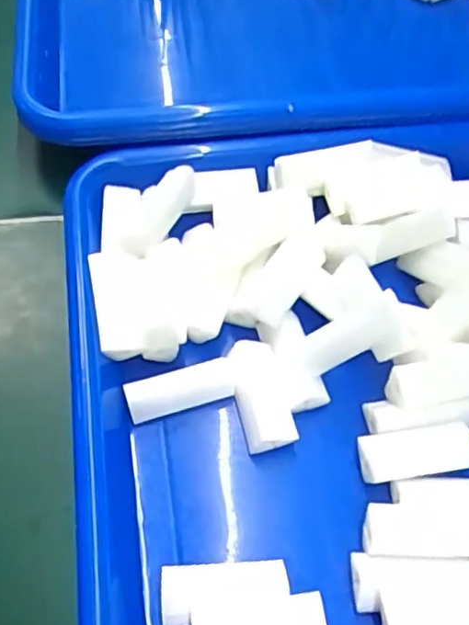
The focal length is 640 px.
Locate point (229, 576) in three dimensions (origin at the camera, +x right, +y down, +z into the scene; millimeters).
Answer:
(-2, 96, 227)

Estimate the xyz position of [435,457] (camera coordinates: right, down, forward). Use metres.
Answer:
(0.081, 0.059, 0.257)

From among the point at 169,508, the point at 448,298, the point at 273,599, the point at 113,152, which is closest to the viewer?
the point at 273,599

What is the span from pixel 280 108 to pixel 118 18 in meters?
0.136

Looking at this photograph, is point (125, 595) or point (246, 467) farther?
point (246, 467)

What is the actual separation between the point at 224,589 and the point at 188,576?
1.5cm

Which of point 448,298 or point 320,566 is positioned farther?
point 448,298

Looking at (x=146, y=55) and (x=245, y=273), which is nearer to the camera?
(x=245, y=273)

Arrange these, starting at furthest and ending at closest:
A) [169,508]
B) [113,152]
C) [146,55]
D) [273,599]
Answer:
1. [146,55]
2. [113,152]
3. [169,508]
4. [273,599]

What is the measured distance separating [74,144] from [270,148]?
9.8cm

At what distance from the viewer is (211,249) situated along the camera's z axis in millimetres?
290

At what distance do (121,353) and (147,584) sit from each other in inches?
3.58

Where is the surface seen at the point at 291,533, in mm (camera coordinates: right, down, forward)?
(22, 87, 246)

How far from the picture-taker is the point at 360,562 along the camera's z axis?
0.770 feet

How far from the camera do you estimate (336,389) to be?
272mm

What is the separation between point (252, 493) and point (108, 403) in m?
0.070

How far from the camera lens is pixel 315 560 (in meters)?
0.239

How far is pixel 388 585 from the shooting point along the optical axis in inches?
8.98

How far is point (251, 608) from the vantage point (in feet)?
0.711

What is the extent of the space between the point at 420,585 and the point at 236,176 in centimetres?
19.9

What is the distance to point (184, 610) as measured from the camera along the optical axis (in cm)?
21.8

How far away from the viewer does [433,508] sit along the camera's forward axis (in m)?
0.245

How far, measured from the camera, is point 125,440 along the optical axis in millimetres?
262
